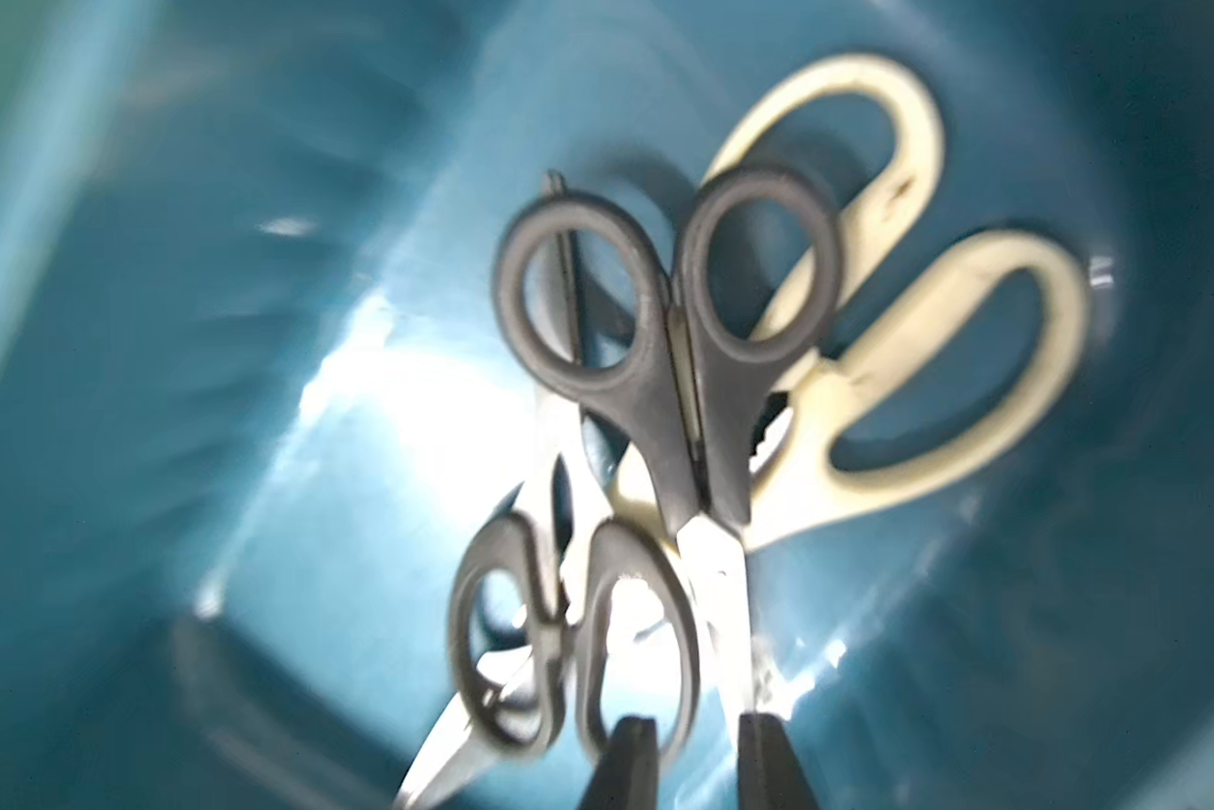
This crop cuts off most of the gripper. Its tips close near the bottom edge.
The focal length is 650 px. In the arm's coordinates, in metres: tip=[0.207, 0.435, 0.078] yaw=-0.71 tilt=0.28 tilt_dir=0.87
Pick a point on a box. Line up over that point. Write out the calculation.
Box: pixel (35, 330)
Going straight down, the gripper lands at: (668, 617)
Error right in the image ≈ -0.087 m
Error up in the image ≈ 0.058 m
Image right, in the arm's axes = (cos(yaw), sin(yaw)) = (cos(-0.71), sin(-0.71)) = (0.758, -0.652)
Image up, in the arm's axes = (-sin(yaw), cos(yaw)) = (0.652, 0.758)
Move = error right × image right + error up × image up = -0.087 × (0.758, -0.652) + 0.058 × (0.652, 0.758) = (-0.028, 0.101) m
Target = tip + move = (0.207, 0.435) + (-0.028, 0.101) = (0.179, 0.536) m
Distance to move = √((-0.028)² + 0.101²) = 0.105 m
Already lined up (within 0.02 m)? 0.105 ≥ 0.02, so no
